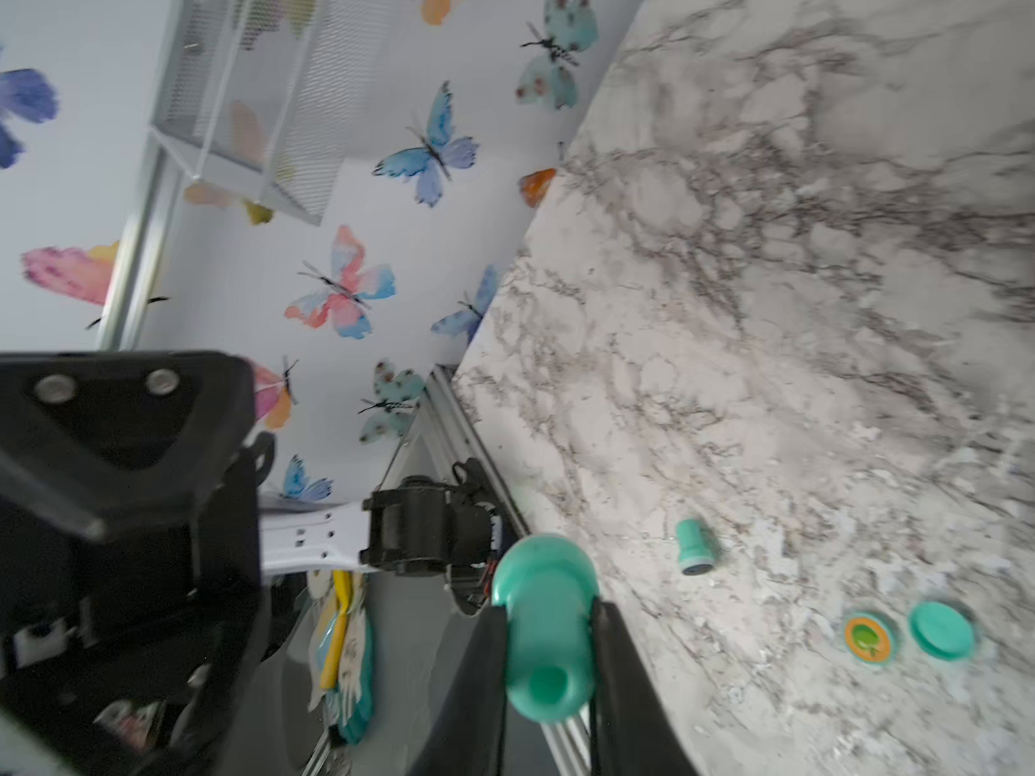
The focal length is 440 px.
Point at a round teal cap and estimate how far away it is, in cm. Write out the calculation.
Pixel: (942, 632)
Opposite edges: (923, 650), (960, 613)
Size in the image = √((960 - 923)² + (650 - 613)²) = 52 px
Physical size ≈ 2.7 cm
Distance = focal length × physical size / size in the image = 440 × 2.7 / 52 = 22.8 cm
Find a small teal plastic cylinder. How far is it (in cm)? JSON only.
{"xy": [544, 586], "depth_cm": 9.3}
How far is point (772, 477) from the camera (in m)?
0.31
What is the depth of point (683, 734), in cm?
32.4
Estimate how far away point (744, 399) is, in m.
0.34
